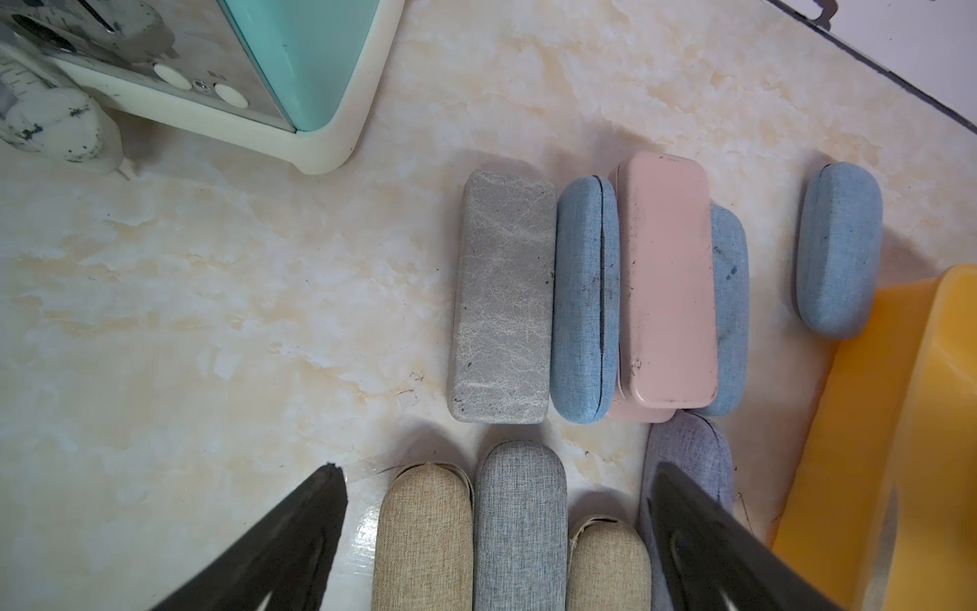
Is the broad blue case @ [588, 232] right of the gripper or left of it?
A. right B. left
A
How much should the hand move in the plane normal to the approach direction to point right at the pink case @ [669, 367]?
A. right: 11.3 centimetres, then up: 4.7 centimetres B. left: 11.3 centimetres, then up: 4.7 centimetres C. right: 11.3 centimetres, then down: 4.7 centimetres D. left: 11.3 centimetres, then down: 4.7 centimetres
C
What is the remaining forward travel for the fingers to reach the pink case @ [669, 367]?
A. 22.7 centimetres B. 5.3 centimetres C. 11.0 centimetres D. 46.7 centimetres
C
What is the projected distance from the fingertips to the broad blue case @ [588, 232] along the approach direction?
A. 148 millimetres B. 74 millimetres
A
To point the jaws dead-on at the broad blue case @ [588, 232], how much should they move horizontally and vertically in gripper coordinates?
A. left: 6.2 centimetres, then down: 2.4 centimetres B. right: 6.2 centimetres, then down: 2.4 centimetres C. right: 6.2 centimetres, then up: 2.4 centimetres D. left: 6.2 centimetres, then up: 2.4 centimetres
C
